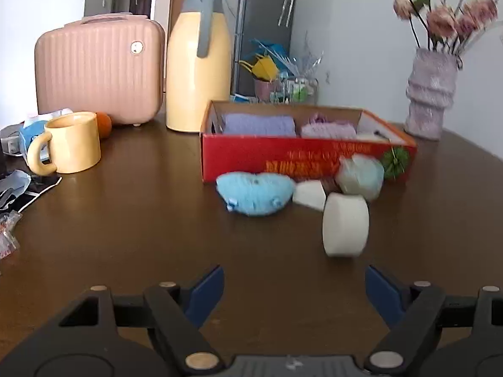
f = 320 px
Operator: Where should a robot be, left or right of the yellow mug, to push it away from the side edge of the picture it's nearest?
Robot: Left
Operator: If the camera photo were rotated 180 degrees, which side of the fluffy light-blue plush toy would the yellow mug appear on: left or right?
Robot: Right
